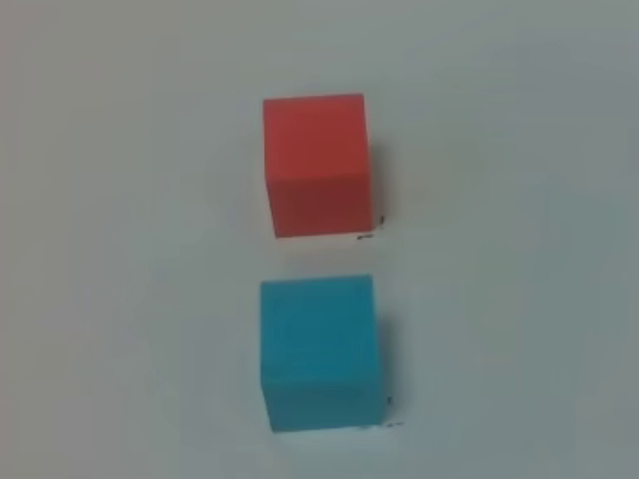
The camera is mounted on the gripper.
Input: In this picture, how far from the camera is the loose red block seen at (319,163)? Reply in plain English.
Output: About 15.8 inches.
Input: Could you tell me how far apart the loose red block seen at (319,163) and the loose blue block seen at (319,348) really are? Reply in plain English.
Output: Close to 3.2 inches.
